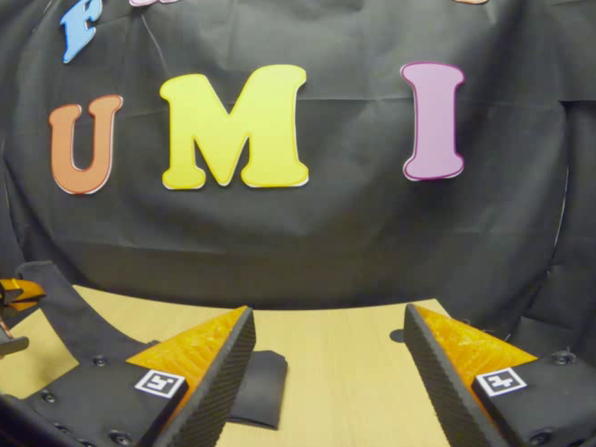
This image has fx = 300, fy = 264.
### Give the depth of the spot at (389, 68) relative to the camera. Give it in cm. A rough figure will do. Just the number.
62

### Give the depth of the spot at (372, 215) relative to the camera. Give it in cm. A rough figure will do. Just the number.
70

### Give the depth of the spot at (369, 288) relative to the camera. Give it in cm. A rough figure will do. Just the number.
76

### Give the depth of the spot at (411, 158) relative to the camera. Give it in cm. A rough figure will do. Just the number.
65

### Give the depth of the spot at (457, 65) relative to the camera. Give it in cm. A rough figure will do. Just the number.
58

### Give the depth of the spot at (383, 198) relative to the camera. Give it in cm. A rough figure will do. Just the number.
68

